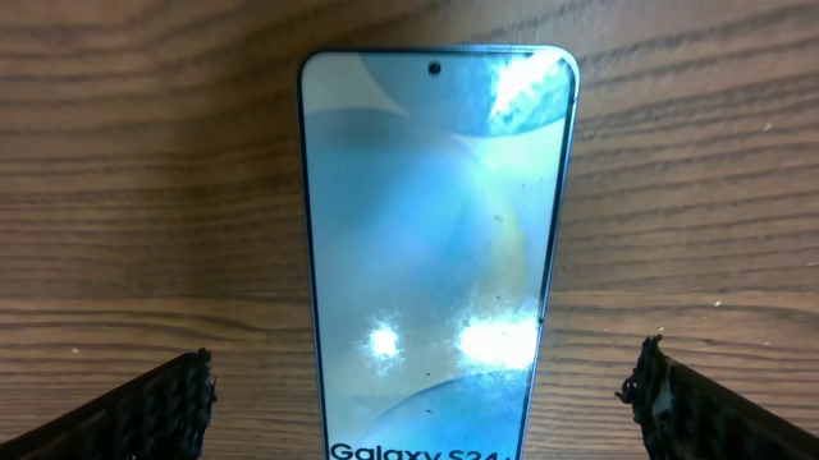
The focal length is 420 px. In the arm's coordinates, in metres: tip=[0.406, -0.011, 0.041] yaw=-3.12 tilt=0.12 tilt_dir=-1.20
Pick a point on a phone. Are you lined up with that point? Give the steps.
Phone: pixel (429, 230)
Going straight down, the gripper lands at: (413, 296)
Offset right in the image ≈ 0.004 m
Offset up in the image ≈ 0.022 m
Image right, in the arm's axes = (cos(yaw), sin(yaw)) = (cos(-3.12), sin(-3.12)) = (-1.000, -0.022)
Image up, in the arm's axes = (-sin(yaw), cos(yaw)) = (0.022, -1.000)
Move = offset right × image right + offset up × image up = 0.004 × (-1.000, -0.022) + 0.022 × (0.022, -1.000) = (-0.004, -0.022) m
Target = tip + move = (0.406, -0.011) + (-0.004, -0.022) = (0.402, -0.033) m
Length of the move = √((-0.004)² + (-0.022)²) = 0.022 m
Lined up (within 0.02 m)? 0.022 ≥ 0.02, so no
